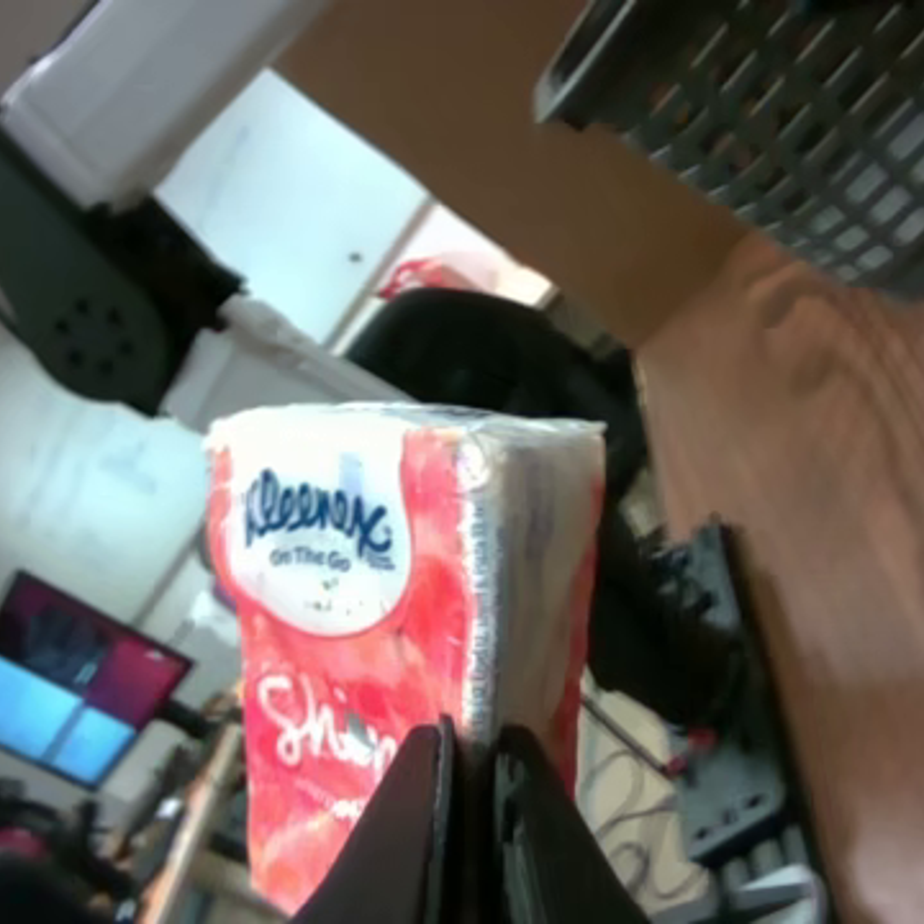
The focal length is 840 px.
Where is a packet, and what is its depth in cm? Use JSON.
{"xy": [406, 514], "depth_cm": 9.7}
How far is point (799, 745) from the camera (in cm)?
43.5
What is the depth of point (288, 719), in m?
0.111
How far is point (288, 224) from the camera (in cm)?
267.7
